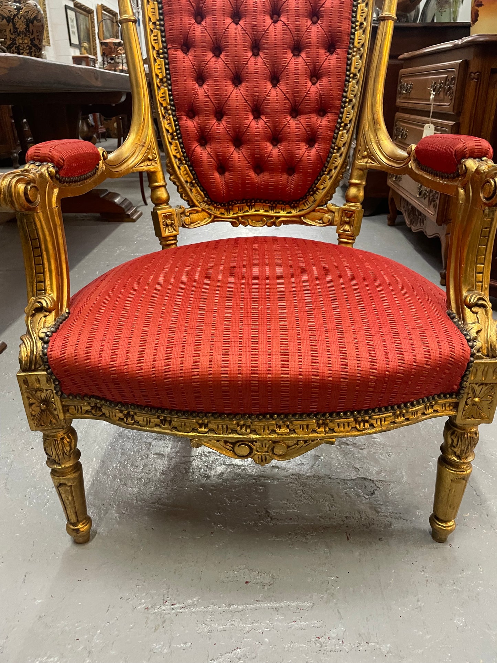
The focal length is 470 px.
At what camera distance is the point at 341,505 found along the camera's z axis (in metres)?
1.07

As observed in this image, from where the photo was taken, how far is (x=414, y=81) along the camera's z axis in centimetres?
244

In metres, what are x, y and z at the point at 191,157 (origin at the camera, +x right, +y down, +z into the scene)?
(-0.14, -0.43, 1.17)

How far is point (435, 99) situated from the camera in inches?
84.0

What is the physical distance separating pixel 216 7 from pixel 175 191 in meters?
3.67

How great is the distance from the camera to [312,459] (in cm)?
122

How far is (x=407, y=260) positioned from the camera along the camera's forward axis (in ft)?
8.36

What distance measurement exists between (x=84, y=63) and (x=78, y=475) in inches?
174

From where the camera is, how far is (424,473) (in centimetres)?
116

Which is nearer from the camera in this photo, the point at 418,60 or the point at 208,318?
the point at 208,318

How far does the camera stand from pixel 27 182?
711 millimetres

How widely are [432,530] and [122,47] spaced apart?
5.48m

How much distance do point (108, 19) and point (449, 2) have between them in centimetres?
665

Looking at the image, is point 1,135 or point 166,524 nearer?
point 166,524

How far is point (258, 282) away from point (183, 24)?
680 millimetres

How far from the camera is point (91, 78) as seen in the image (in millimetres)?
2264

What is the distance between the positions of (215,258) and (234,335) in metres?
0.30

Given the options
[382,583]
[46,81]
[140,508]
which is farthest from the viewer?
[46,81]

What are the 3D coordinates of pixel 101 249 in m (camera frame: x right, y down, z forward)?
(-0.89, -0.50, 2.88)

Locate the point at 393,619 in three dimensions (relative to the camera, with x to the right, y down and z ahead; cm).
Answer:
(26, 51, 84)

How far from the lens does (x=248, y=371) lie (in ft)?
2.28

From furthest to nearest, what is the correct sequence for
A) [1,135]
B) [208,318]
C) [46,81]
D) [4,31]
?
[1,135]
[4,31]
[46,81]
[208,318]

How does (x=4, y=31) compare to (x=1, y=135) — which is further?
(x=1, y=135)
